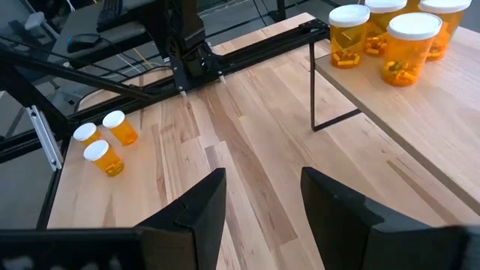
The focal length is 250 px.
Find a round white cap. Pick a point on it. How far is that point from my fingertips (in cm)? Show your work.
Where the fingertips would meet: at (269, 176), depth ≈ 10.9 cm
Round white cap: at (95, 150), depth ≈ 45.1 cm
Ahead = object depth − fingertip depth = 45.1 − 10.9 = 34.2 cm
Right of the fingertips ≈ -29.0 cm
Down from the fingertips ≈ 1.0 cm
Straight-line distance = √(ahead² + right² + down²) = √(34.2² + (-29.0)² + 1.0²) = 44.9 cm
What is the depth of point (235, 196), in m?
0.40
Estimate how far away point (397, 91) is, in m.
0.27
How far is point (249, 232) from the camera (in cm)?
35.3
